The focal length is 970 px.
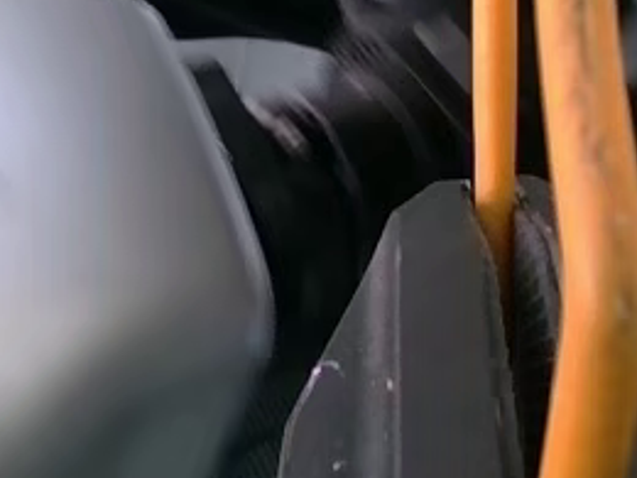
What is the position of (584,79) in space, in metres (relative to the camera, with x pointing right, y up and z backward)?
(0.015, 0.009, -0.055)

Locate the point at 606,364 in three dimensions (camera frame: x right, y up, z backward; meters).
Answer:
(0.017, -0.007, -0.056)

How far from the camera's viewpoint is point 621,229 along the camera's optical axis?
2.19 inches

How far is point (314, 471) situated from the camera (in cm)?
6.5

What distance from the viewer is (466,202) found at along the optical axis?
0.274 ft

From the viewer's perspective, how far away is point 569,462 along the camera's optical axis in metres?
0.058

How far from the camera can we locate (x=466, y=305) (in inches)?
2.86

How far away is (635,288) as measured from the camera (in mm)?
56

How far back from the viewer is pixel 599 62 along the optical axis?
0.055 m

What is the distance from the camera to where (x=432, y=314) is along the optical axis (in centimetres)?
7.2

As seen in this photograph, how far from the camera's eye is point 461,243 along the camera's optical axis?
0.256 ft
